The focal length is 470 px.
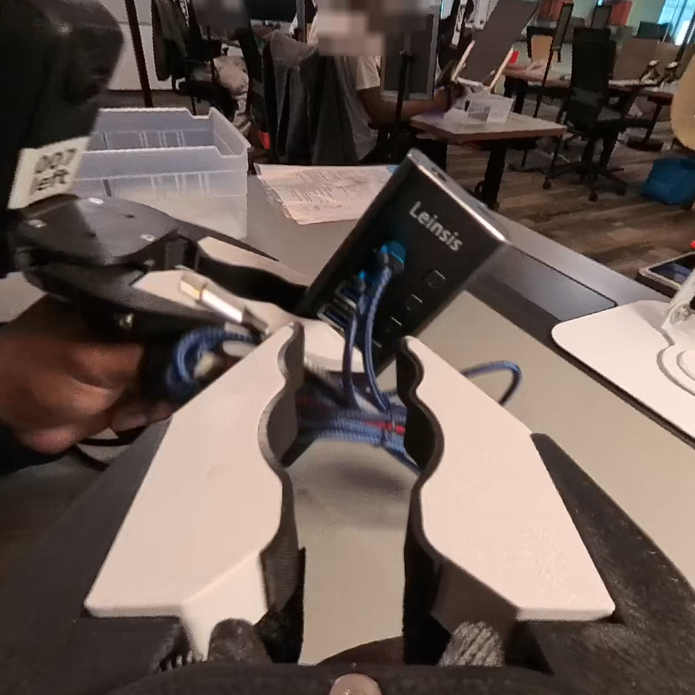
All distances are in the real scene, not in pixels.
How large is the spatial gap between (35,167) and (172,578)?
0.651 feet

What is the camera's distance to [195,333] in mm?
189

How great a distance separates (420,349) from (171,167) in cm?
44.9

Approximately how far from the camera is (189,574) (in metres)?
0.07

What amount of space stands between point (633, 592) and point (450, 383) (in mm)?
56

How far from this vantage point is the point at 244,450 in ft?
0.29

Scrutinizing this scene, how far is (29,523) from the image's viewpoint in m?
0.24

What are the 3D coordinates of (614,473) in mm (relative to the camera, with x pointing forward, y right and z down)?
(288, 168, 81)

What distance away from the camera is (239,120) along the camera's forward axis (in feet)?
13.29

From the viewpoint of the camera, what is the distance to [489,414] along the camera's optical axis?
10.0 cm

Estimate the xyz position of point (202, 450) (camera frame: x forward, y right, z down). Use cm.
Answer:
(8.9, -2.7, 2.0)

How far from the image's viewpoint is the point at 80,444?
296 millimetres

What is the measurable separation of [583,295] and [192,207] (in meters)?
0.42

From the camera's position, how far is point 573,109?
3717mm

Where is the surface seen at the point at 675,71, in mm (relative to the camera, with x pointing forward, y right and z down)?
(4103, 2768, -2288)

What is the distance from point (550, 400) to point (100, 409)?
0.29 metres

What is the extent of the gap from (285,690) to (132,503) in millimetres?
42

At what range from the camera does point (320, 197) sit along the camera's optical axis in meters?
0.69
